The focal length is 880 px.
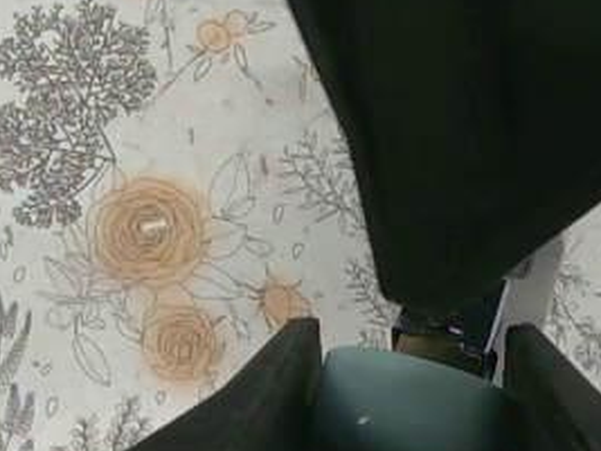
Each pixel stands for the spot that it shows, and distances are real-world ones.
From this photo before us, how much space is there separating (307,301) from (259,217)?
36 millimetres

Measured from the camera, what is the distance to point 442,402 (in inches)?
4.57

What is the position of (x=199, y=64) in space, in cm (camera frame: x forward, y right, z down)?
(34.0, -3.7, -6.0)

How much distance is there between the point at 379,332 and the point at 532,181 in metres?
0.237

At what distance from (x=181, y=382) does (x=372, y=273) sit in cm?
8.0

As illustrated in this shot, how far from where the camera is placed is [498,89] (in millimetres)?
96

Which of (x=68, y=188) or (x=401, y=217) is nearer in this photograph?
(x=401, y=217)

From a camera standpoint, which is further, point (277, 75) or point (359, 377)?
point (277, 75)

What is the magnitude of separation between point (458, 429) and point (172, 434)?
3.9cm

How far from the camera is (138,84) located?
0.338 metres

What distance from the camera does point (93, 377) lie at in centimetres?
32.4

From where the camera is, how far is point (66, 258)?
0.328 meters

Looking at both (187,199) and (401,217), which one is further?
(187,199)

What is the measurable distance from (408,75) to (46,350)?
0.820ft

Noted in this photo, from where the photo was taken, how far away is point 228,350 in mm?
328

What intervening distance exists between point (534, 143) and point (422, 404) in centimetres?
3.9

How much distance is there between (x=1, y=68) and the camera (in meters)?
0.335

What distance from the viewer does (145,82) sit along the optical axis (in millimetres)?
338

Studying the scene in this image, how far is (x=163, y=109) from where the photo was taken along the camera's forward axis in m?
0.337

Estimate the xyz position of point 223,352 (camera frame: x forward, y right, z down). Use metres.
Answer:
(0.328, -0.027, 0.047)

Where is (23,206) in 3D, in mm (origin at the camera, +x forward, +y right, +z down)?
(329, -97, -7)
